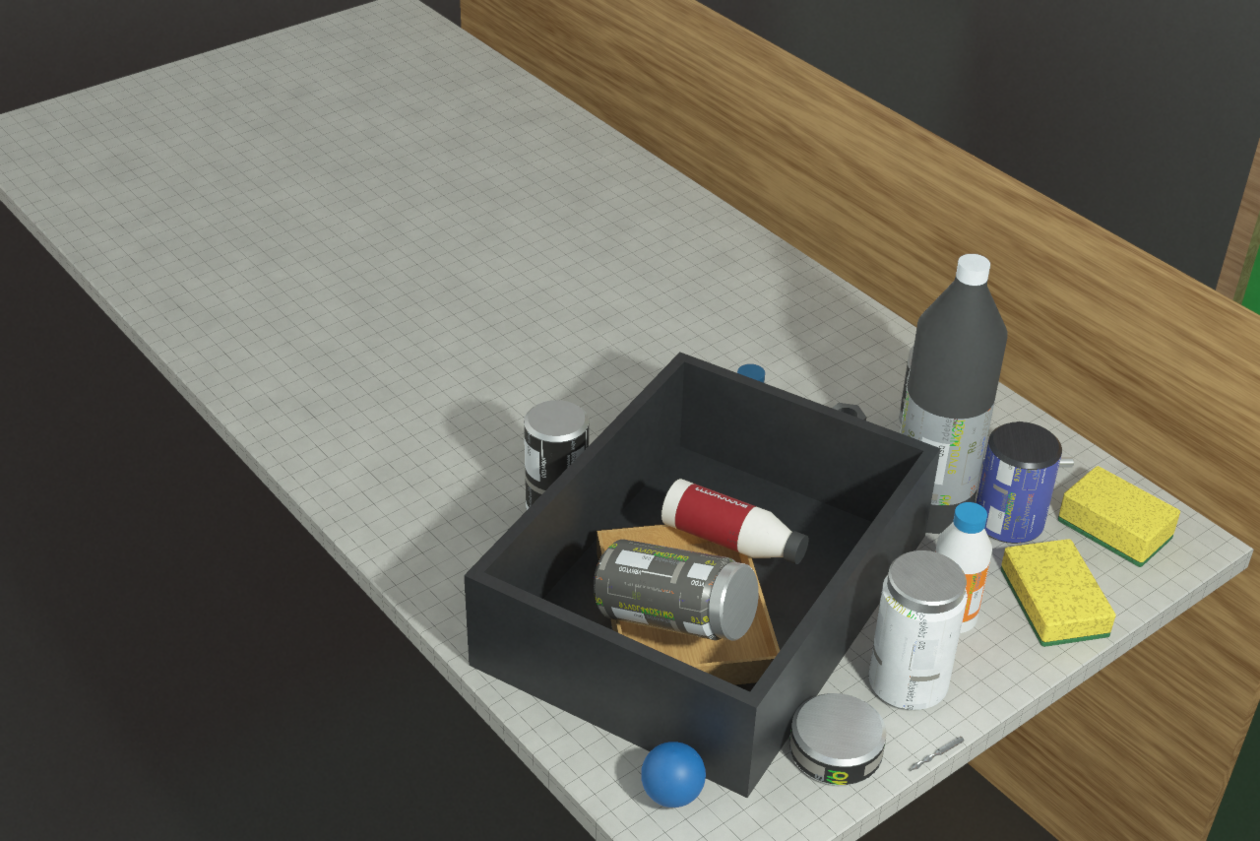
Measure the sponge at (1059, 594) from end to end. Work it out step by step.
Real size ≈ 11.5 cm
Opposite edges: (1032, 543), (1084, 641)
Apparent size = √((1084 - 1032)² + (641 - 543)²) = 111 px
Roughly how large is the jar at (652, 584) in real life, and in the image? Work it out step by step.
Real size ≈ 15.2 cm
Opposite edges: (594, 573), (756, 605)
Apparent size = √((756 - 594)² + (605 - 573)²) = 165 px
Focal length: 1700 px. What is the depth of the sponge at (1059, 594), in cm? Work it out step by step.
Depth = focal length × real size / apparent size = 1700 × 11.5 / 111 = 176.1 cm
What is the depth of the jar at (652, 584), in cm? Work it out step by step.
Depth = focal length × real size / apparent size = 1700 × 15.2 / 165 = 156.6 cm
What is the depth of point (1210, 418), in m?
1.90
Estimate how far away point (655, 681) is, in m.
1.49
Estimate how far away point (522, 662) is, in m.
1.58
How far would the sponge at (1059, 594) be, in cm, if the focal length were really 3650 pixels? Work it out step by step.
Depth = focal length × real size / apparent size = 3650 × 11.5 / 111 = 378.2 cm
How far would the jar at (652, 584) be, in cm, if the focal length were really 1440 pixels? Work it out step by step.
Depth = focal length × real size / apparent size = 1440 × 15.2 / 165 = 132.7 cm
